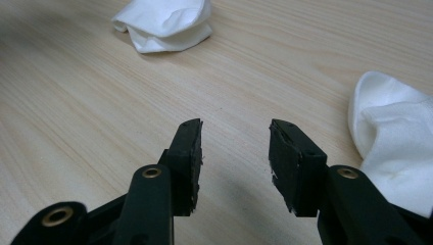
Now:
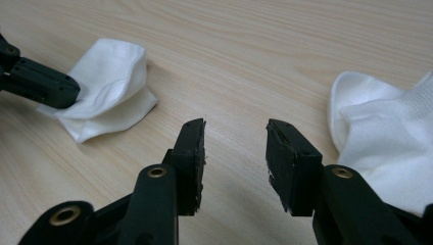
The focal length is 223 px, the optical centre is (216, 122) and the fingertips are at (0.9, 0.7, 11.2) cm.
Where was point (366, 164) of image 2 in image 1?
[389, 168]
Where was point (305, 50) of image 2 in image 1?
[324, 47]
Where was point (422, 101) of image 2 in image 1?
out of view
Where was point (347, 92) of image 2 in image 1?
[368, 93]
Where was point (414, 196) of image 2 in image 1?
out of view
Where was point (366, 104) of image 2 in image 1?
[390, 106]
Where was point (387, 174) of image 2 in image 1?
[411, 178]
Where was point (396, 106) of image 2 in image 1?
[422, 110]
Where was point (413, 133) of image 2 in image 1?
out of view
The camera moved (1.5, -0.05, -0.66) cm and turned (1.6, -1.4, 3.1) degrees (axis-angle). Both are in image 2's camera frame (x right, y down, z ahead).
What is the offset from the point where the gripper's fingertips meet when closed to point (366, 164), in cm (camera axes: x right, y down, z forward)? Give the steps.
Same point in image 1: (389, 168)
Lens distortion: small
Without the rotation = (389, 168) rotated by (-1.6, 1.4, -3.1) degrees = (401, 166)
Parallax in x = 401 − 366 = 35 px
Pixels from centre = 401 − 216 = 185 px
Depth = (focal length × move right − pixels from centre × move ahead) / parallax = (223 × 1.5 − 185 × (-0.66)) / 35 = (334.5 − (-122.1)) / 35 = 456.6 / 35 = 13.0 cm
Right of the camera = (x − centre x) × depth / focal length = (366 − 216) × 13.0 / 223 = 8.7 cm
Down from the camera = (y − centre y) × depth / focal length = (164 − 122) × 13.0 / 223 = 2.4 cm
From the fingertips = (right, down, depth) − fingertips = (8.7, 2.4, 13.0) − (0.9, 0.7, 11.2) = (7.8, 1.7, 1.8) cm
Would closing now pinch that exact spot? no
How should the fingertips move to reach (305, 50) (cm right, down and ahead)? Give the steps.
Same point in image 1: (324, 47)
Lens distortion: small
Without the rotation = (324, 47) rotated by (-1.6, 1.4, -3.1) degrees = (326, 47)
Parallax in x = 326 − 305 = 21 px
Pixels from centre = 326 − 216 = 110 px
Depth = (focal length × move right − pixels from centre × move ahead) / parallax = (223 × 1.5 − 110 × (-0.66)) / 21 = (334.5 − (-72.6)) / 21 = 407.1 / 21 = 19.4 cm
Right of the camera ≈ 7.9 cm
Down from the camera ≈ -6.3 cm
From the fingertips = (right, down, depth) − fingertips = (7.9, -6.3, 19.4) − (0.9, 0.7, 11.2) = (7.0, -7.0, 8.2) cm
Would closing now pinch that exact spot? no
